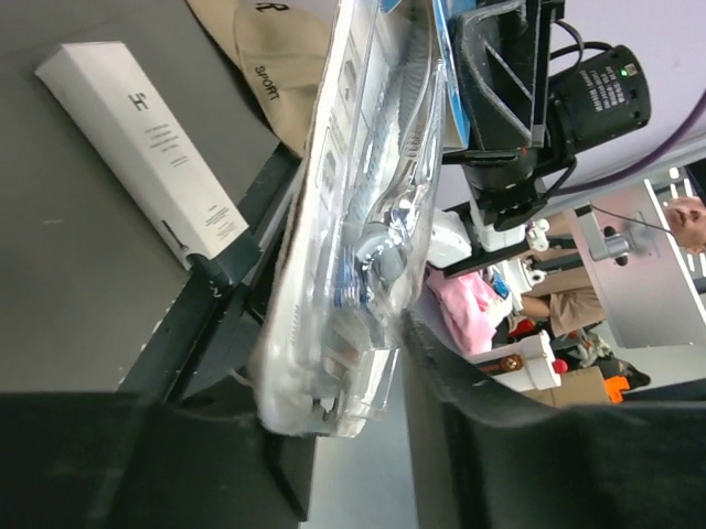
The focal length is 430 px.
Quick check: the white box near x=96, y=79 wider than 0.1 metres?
No.
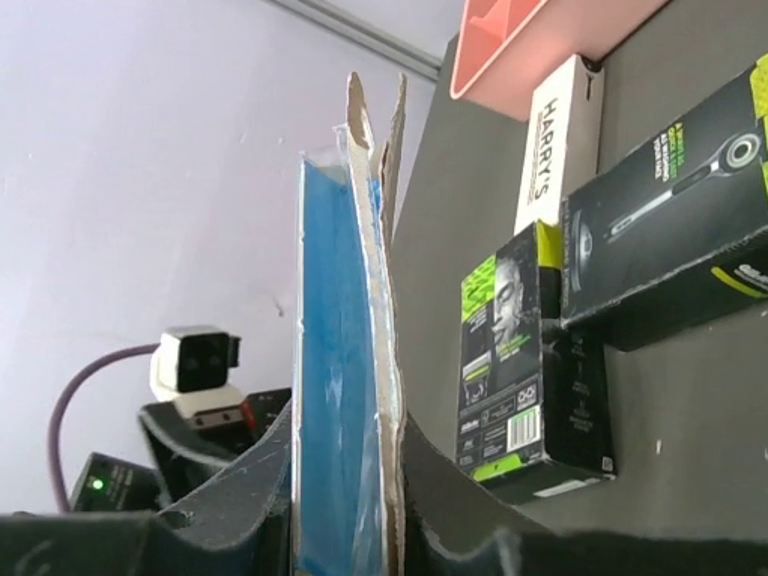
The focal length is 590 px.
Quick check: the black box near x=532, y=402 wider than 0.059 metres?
Yes.
